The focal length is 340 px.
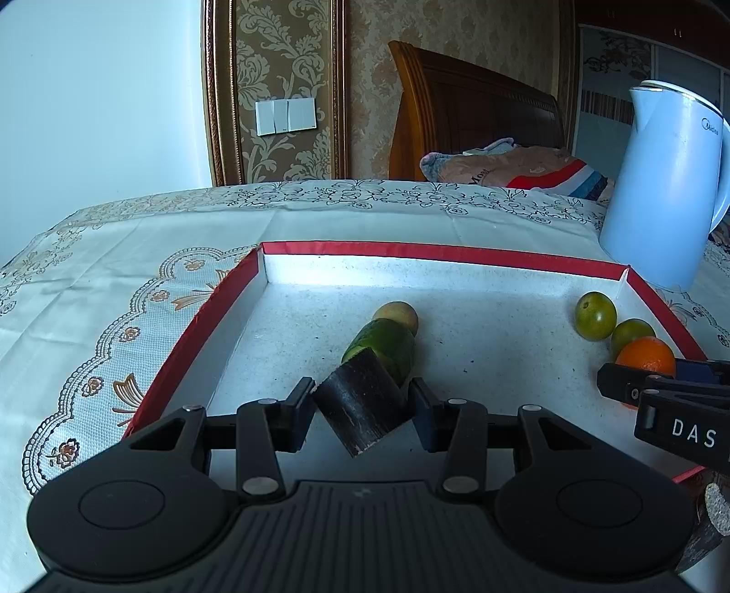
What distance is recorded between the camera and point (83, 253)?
0.329 meters

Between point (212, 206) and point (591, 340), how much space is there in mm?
467

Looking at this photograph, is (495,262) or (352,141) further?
(352,141)

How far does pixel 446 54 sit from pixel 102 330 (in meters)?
1.482

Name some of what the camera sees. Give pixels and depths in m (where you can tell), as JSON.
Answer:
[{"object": "small brown fruit", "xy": [402, 314], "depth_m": 0.196}, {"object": "wooden headboard", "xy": [475, 110], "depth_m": 1.194}, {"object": "dark stub", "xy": [705, 525]}, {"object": "red-rimmed tray", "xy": [438, 252], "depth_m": 0.245}, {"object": "orange", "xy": [646, 354], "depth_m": 0.138}]

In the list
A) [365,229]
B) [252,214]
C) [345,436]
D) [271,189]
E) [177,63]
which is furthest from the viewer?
[177,63]

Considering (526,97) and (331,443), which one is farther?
(526,97)

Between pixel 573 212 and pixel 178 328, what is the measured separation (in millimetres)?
539

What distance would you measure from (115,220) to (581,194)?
5.368 feet

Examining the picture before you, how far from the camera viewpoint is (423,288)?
0.254 metres

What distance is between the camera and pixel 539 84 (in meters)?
1.747

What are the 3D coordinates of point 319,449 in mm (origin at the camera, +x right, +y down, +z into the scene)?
(-19, 67, 147)

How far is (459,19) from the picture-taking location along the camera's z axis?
3.442 feet

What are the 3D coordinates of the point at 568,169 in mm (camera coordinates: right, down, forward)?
(982, -632, 1313)

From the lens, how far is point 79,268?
0.296 m

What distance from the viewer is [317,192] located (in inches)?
18.47

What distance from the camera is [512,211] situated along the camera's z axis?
0.426 meters

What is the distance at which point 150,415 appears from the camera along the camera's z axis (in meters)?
0.124
